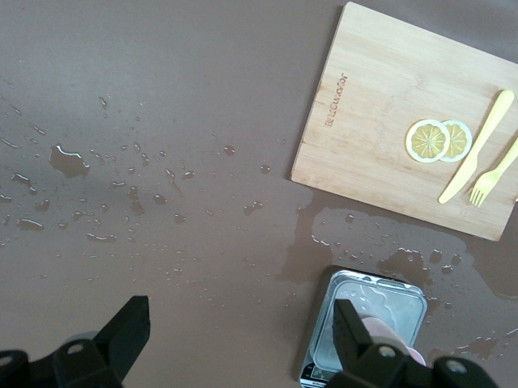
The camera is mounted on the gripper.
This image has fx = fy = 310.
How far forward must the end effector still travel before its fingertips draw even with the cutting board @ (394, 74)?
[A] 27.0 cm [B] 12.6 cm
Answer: [A] 27.0 cm
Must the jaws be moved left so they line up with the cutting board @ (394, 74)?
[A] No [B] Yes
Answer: [A] No
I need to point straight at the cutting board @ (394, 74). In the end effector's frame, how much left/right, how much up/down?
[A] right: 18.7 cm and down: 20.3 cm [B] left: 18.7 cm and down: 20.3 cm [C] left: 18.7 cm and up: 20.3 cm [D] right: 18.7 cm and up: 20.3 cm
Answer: [D] right: 18.7 cm and up: 20.3 cm
